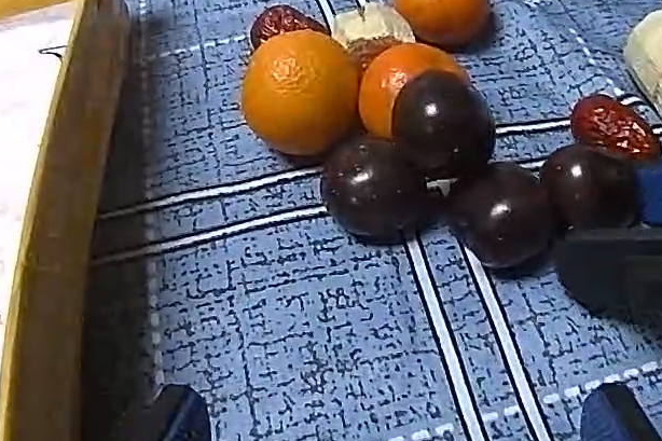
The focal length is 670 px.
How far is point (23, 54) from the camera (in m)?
0.22
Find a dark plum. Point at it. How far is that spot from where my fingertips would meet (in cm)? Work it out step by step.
Where the fingertips would meet: at (393, 394), depth ≈ 13.1 cm
Dark plum: at (501, 211), depth ≈ 16.5 cm
Forward = object depth - fingertip depth = 16.5 - 13.1 = 3.4 cm
Right of the fingertips ≈ 2.7 cm
Down from the fingertips ≈ -3.7 cm
Distance = √(forward² + right² + down²) = √(3.4² + 2.7² + (-3.7)²) = 5.7 cm
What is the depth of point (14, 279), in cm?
12.1
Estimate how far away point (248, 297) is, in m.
0.17
